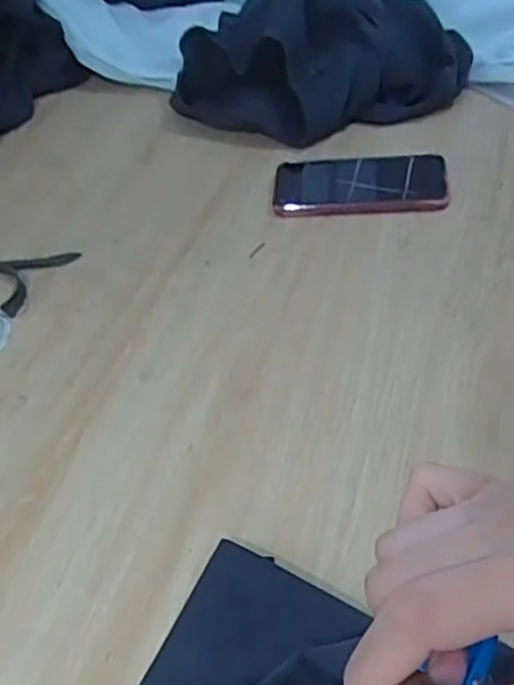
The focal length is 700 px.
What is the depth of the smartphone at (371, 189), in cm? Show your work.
Opposite edges: (273, 189), (448, 182)
True size across the view ≈ 16.8 cm
Apparent size = √((448 − 273)² + (189 − 182)²) = 175 px
Depth = focal length × true size / apparent size = 700 × 16.8 / 175 = 67.2 cm
